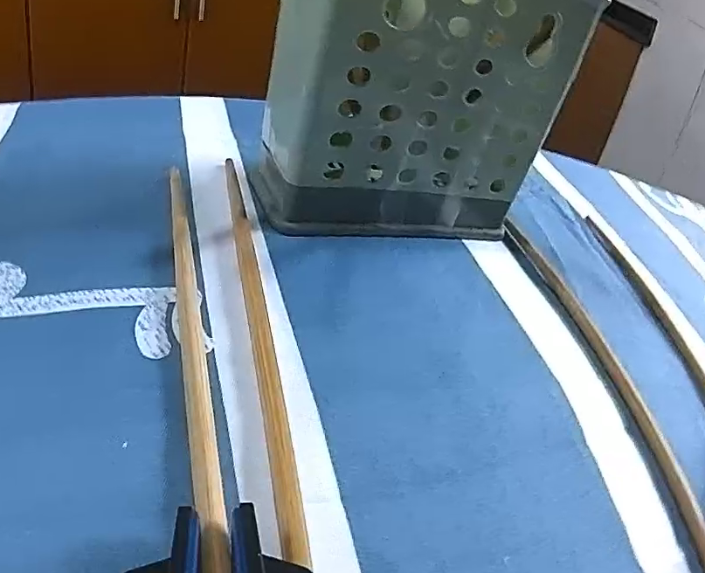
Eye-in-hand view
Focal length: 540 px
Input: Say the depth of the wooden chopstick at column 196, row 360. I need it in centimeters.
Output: 15.8
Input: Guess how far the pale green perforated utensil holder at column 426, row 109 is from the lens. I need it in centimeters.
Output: 21.5
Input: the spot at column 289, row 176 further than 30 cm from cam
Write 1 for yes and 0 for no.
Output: 0
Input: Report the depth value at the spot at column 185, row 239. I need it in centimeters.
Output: 20.4
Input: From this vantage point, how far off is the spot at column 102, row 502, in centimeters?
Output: 11.7
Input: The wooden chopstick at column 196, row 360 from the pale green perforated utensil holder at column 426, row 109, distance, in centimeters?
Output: 13.7
